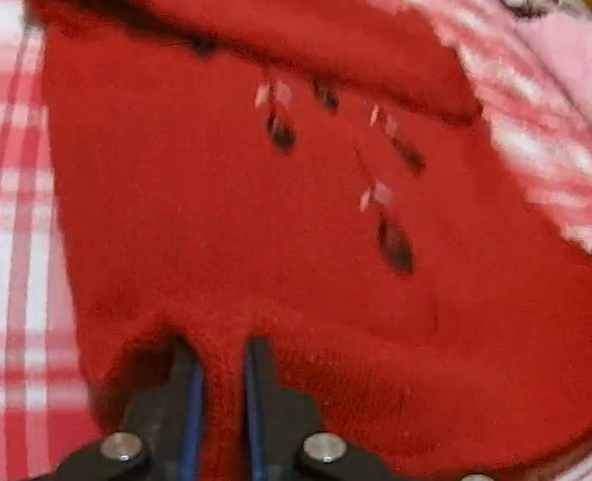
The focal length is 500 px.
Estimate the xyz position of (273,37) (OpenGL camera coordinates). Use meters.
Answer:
(-0.012, 0.131, -0.303)

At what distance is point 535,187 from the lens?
416 mm

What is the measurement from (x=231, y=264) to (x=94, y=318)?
0.199ft

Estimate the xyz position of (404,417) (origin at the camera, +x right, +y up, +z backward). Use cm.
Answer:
(4.3, -6.7, -18.0)

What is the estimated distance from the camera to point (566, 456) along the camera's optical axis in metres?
0.24

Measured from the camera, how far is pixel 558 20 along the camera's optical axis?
2.761 feet

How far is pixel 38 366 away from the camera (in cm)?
14.1

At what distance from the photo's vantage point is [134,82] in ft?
0.75

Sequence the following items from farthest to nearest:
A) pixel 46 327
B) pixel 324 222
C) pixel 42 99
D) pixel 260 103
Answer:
1. pixel 260 103
2. pixel 324 222
3. pixel 42 99
4. pixel 46 327

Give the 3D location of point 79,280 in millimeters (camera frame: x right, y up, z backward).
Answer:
(-74, -14, -161)

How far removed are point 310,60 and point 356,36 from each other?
0.08 m

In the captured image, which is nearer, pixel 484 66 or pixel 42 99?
pixel 42 99

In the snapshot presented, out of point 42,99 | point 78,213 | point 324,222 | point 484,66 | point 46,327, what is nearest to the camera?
point 46,327

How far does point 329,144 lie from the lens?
10.91 inches

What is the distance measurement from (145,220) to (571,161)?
526 mm

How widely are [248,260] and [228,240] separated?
12mm

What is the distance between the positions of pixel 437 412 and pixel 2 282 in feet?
0.57

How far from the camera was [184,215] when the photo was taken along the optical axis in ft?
0.65

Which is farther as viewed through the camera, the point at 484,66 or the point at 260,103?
the point at 484,66

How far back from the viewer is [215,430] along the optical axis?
4.24 inches

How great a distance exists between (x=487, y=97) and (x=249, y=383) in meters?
0.50

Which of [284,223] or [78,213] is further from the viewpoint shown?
[284,223]

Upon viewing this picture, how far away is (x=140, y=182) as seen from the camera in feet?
0.64
